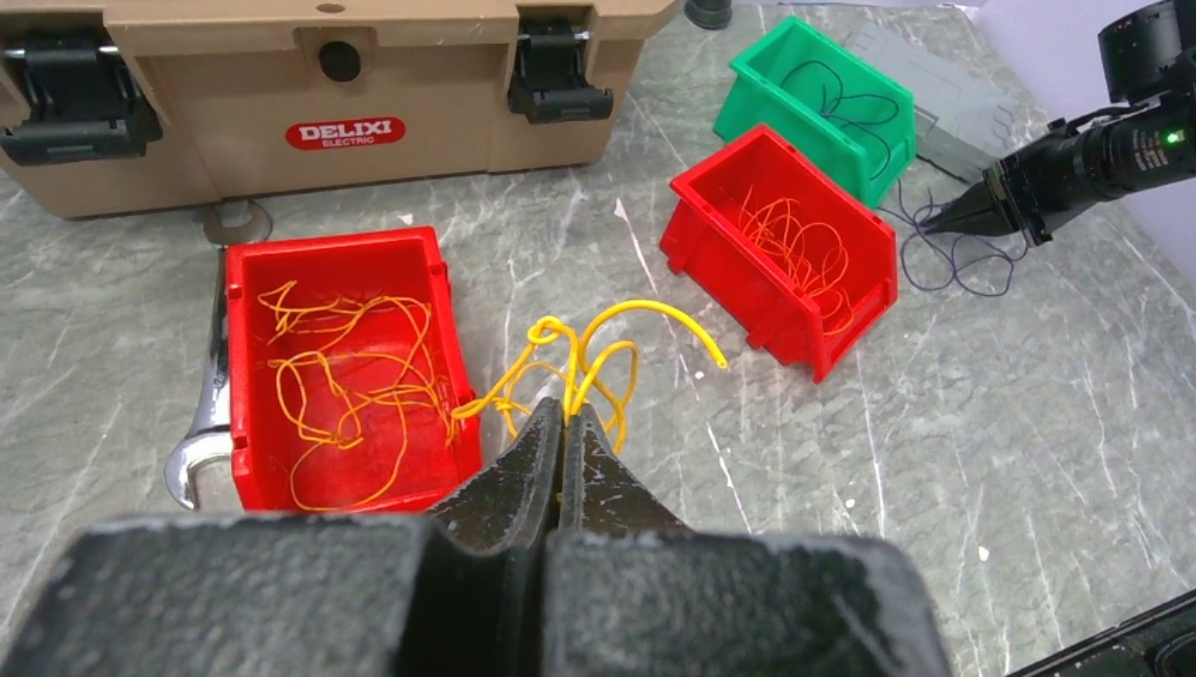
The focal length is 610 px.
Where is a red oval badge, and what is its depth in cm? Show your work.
Pixel: (371, 130)
Edge pixels: (286, 138), (403, 129)
Apparent size = sqrt((403 - 286)**2 + (138 - 129)**2) = 117 px
Real size ~ 7.7 cm
Depth = focal length * real size / apparent size = 610 * 7.7 / 117 = 40.1 cm
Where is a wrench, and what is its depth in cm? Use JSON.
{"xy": [205, 447], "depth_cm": 36.3}
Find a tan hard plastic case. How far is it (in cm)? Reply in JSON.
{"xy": [217, 55], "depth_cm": 33.7}
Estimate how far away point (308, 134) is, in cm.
41.3
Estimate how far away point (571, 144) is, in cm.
50.3
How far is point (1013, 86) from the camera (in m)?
0.760
